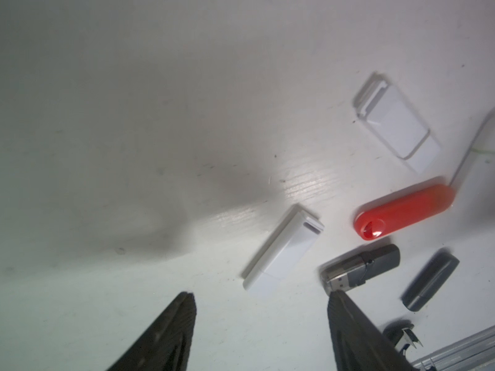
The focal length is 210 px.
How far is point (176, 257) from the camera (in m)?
0.113
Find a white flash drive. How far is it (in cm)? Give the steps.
Location: (292, 242)
Opposite edges: (251, 293), (313, 217)
Span in pixels = √((313 - 251)² + (293 - 217)²) = 98 px
True span ≈ 5.7 cm
Depth = focal length × true span / span in pixels = 210 × 5.7 / 98 = 12.2 cm
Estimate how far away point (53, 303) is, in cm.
10.8
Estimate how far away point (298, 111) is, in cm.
9.4
